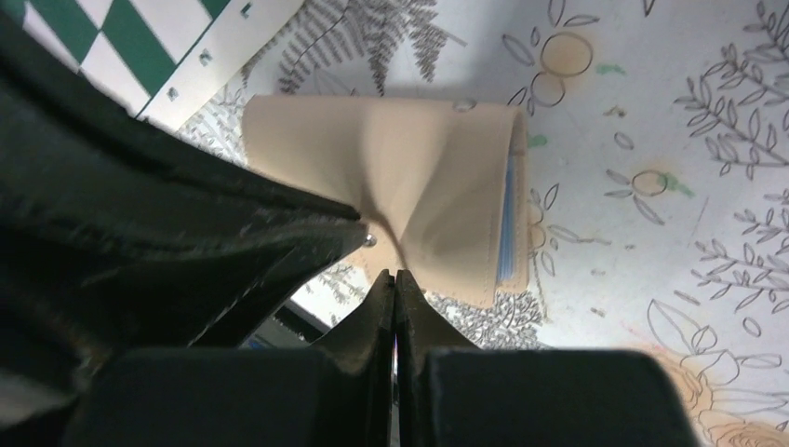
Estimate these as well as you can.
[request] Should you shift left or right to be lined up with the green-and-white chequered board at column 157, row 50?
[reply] Easy: left.
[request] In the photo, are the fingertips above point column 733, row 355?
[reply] Yes.
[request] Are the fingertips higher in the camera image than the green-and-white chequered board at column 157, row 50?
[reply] No.
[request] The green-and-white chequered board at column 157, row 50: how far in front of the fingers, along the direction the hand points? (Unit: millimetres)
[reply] Close to 95 mm.
